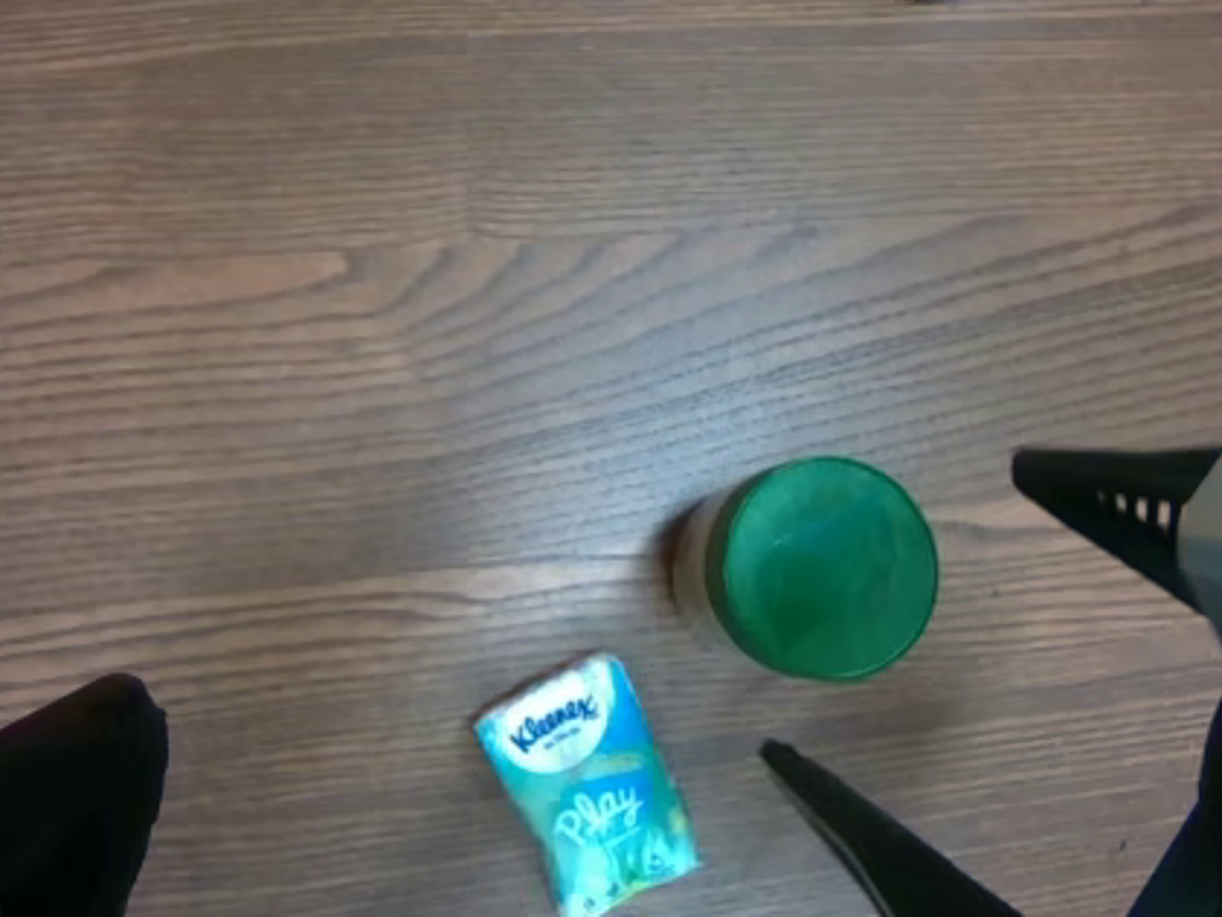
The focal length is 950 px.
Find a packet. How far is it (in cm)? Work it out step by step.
Pixel: (567, 738)
Endpoints: (523, 818), (657, 755)
Span in the image = √((657 - 523)² + (818 - 755)²) = 148 px
Real span ≈ 4.6 cm
Depth = focal length · real span / span in the image = 950 · 4.6 / 148 = 29.5 cm
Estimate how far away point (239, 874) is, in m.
0.309
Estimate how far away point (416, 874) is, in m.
0.317
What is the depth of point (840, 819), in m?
0.181
